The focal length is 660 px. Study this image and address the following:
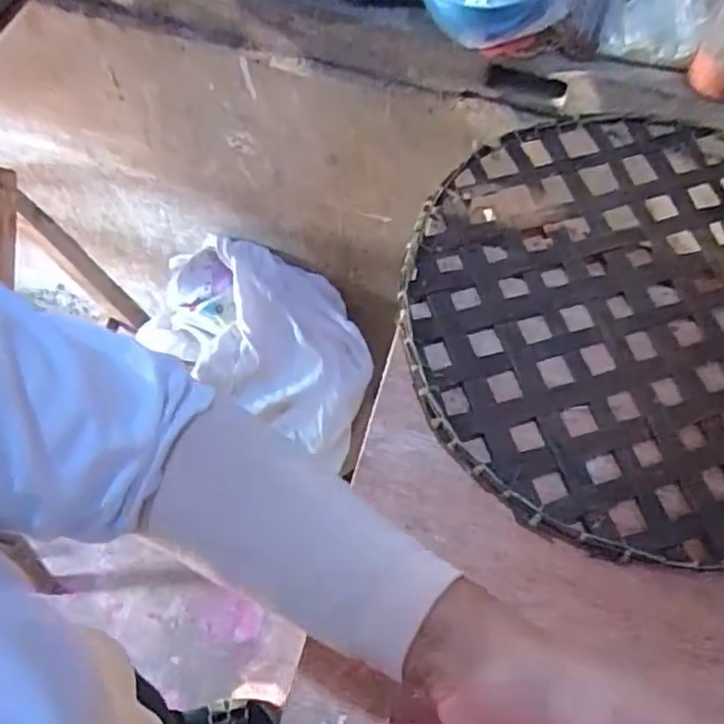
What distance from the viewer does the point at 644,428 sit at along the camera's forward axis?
1.490ft

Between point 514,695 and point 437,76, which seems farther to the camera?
point 437,76

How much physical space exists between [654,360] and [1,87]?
1.020 m

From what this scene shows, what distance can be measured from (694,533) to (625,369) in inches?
4.99

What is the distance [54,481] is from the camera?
27.3cm

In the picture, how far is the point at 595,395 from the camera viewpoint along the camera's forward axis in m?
0.464

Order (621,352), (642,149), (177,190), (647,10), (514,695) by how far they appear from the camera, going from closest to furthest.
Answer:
(514,695)
(621,352)
(642,149)
(647,10)
(177,190)

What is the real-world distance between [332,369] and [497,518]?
2.449 ft

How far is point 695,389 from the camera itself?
47.4cm

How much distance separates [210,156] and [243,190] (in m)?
0.071

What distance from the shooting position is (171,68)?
96.4 centimetres

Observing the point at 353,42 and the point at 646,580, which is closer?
the point at 646,580

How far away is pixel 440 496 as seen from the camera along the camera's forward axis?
1.401 ft

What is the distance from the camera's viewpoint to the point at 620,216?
550 millimetres

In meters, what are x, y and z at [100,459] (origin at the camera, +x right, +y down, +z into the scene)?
(-0.113, 0.043, 0.282)

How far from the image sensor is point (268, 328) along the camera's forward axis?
45.85 inches

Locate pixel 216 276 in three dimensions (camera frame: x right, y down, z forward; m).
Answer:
(-0.250, -0.139, 1.170)

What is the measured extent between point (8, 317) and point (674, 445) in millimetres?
407

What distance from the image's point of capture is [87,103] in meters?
1.048

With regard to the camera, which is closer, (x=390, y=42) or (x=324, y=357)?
(x=390, y=42)

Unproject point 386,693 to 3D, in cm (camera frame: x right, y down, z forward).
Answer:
(1.5, 19.8, 37.0)

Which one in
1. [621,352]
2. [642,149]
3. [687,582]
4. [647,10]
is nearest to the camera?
[687,582]

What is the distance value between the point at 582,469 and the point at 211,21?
730mm
